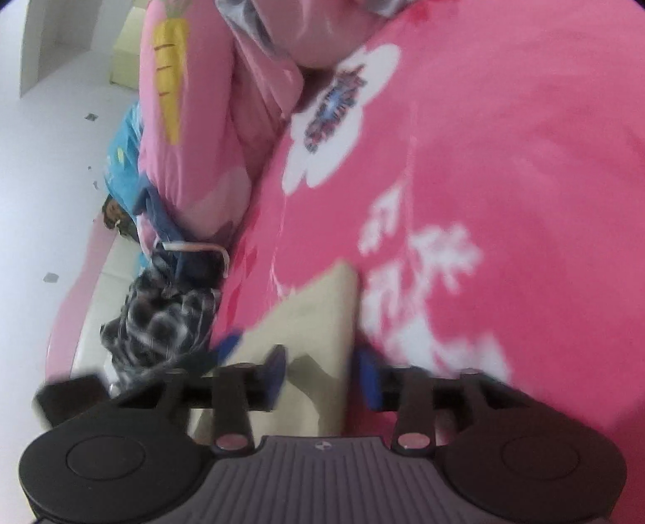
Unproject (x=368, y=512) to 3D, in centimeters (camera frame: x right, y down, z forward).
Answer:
(0.7, 3.7, 3.5)

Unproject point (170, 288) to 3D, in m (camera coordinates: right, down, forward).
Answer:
(-0.286, 0.047, 0.537)

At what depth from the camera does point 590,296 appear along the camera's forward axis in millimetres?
69

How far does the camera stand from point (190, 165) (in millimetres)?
459

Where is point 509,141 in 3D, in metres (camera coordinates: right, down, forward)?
(0.086, -0.057, 0.118)

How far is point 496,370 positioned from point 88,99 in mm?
2711

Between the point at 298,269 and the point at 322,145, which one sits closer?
the point at 298,269

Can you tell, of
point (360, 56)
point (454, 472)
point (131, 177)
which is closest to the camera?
point (454, 472)

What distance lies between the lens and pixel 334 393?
0.415ft

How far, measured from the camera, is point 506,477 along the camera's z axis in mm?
38

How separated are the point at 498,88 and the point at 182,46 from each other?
493mm

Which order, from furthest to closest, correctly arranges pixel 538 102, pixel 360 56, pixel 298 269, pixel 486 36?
pixel 360 56
pixel 298 269
pixel 486 36
pixel 538 102

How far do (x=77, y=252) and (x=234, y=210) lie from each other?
1.33 m

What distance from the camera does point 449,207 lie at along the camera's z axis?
0.14 m

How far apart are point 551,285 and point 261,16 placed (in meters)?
0.44

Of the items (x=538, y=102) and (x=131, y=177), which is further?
(x=131, y=177)

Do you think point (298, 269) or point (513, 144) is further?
point (298, 269)

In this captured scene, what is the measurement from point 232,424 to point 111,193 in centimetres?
134.4

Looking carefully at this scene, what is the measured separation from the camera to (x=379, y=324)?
147 mm

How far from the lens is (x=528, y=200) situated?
0.334ft

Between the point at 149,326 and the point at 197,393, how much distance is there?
1.699ft

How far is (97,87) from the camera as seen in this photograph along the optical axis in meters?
1.69

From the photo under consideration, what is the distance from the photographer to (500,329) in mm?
95
